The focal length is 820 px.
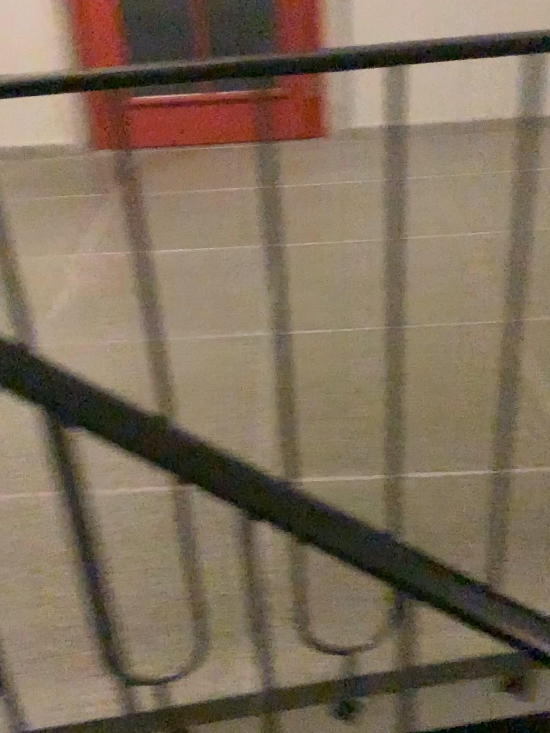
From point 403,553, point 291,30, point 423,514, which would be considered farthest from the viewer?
point 291,30

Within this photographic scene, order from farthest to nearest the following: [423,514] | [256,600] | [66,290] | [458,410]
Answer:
1. [66,290]
2. [458,410]
3. [423,514]
4. [256,600]

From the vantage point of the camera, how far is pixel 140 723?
1.26m

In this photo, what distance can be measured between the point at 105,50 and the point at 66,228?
4.03 feet

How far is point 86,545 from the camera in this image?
5.20ft

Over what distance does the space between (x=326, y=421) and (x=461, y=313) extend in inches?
27.9

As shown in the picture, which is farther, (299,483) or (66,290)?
(66,290)

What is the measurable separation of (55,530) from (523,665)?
93 cm

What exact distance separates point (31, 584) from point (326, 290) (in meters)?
1.37

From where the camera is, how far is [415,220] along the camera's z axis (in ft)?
9.95

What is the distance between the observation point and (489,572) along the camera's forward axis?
57.0 inches

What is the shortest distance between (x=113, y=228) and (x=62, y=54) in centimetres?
132

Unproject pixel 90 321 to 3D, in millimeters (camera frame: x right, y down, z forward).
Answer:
(-544, -133, 2434)

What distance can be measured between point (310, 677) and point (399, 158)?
2630 millimetres

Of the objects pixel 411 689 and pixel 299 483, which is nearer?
pixel 411 689

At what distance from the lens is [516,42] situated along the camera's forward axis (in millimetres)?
972

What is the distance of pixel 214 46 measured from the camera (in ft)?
12.7

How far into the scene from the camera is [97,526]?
1614 millimetres

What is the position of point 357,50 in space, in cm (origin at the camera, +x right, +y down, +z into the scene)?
(10, -40, 104)

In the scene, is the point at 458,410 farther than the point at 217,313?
No

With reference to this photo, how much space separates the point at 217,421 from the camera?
6.25 ft

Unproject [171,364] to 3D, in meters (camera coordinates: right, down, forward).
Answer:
(-0.27, -0.01, 2.17)

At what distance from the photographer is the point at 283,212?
321 centimetres
